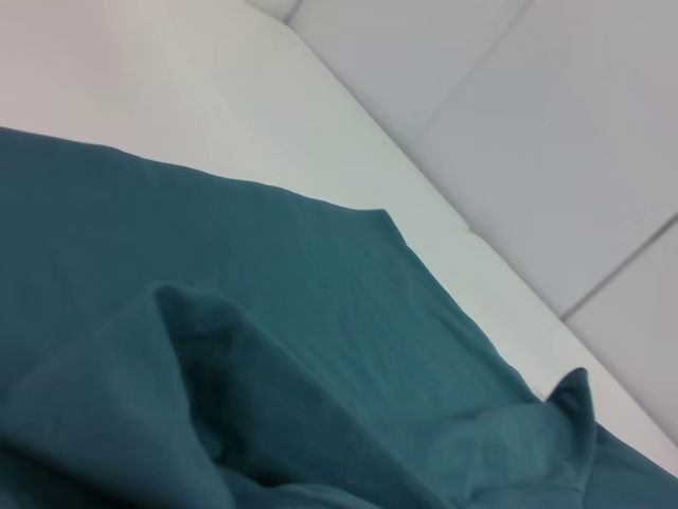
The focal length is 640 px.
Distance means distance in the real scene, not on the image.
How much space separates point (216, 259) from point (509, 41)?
29.23 inches

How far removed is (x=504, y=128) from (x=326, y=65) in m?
0.380

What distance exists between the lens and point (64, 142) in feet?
1.412

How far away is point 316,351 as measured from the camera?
43.8cm

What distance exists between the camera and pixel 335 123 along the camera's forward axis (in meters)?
0.945

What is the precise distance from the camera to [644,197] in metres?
0.880

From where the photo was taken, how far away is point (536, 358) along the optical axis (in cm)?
74.2

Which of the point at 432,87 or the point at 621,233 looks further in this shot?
the point at 432,87

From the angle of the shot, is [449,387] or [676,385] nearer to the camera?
[449,387]

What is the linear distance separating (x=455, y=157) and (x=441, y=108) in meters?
0.087

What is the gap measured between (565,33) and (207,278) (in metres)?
0.762

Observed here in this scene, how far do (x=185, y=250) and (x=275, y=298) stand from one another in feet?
0.238

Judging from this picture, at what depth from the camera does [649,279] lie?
87.2 centimetres

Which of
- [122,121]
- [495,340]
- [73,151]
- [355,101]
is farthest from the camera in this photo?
[355,101]

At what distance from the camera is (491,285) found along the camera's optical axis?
33.15 inches

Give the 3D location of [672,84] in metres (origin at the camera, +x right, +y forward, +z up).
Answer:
(0.452, 0.865, 0.232)

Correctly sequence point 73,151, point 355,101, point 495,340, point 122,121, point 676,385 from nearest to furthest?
point 73,151
point 122,121
point 495,340
point 676,385
point 355,101

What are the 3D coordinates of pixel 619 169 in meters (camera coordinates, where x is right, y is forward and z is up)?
(0.397, 0.901, 0.124)

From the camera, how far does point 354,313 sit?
0.512m

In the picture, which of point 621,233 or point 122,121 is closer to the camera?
point 122,121

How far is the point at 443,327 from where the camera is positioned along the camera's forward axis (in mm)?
601

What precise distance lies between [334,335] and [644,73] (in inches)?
26.37

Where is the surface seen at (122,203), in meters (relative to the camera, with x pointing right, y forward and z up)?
(-0.135, 0.420, 0.036)
